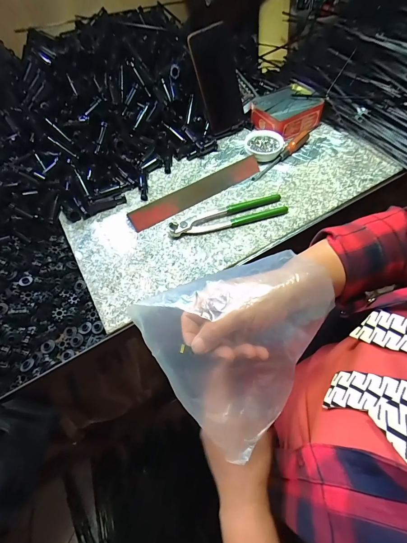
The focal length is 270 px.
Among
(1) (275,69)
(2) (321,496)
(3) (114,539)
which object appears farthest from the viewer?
(3) (114,539)

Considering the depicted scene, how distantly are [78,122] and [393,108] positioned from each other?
597 millimetres

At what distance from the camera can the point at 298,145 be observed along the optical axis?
0.54m

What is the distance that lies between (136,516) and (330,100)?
1.20 m

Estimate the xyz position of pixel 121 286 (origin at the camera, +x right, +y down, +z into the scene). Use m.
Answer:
(-0.126, 0.023, 0.415)

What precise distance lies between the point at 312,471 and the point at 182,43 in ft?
2.48

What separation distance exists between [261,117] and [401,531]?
62.0 centimetres

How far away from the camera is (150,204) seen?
1.546ft

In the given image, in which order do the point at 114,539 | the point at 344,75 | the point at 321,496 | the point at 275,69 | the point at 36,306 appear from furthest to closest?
the point at 114,539, the point at 275,69, the point at 344,75, the point at 36,306, the point at 321,496

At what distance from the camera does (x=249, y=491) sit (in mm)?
265

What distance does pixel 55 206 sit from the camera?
1.629 ft

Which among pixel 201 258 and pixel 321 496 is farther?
pixel 201 258

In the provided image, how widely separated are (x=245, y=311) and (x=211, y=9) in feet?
2.19

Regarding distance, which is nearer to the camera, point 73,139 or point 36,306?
point 36,306

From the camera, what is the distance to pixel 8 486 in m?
0.34

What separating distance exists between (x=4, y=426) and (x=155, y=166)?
48.0 centimetres

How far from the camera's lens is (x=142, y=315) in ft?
0.83

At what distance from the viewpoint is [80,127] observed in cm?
51.4

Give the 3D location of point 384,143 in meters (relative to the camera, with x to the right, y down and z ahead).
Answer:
(0.338, -0.239, 0.507)

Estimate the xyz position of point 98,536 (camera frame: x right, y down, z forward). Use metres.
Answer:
(-0.329, 0.827, 0.846)

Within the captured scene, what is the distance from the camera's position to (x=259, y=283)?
268 mm

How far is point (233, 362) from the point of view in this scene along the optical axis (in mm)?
263

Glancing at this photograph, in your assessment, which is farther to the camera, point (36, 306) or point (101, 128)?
point (101, 128)
